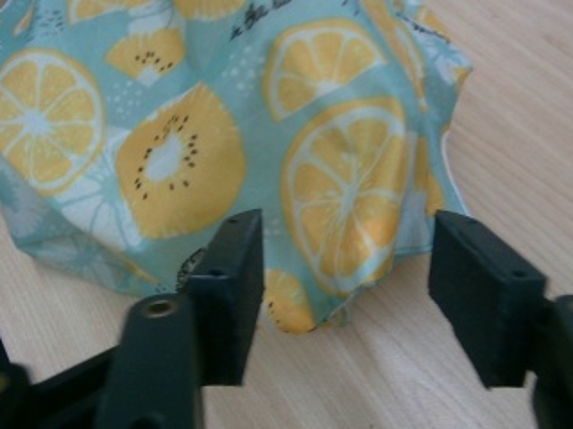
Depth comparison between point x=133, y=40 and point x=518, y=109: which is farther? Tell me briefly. Point x=518, y=109, by depth.
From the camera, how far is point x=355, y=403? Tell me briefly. Point x=355, y=403 sits about 15.9cm away.
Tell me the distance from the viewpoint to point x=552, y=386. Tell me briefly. 6.1cm or so.
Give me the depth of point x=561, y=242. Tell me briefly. Somewhere near 18.2cm.
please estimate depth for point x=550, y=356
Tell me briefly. Around 6.3cm.
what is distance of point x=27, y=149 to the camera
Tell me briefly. 16.4cm.
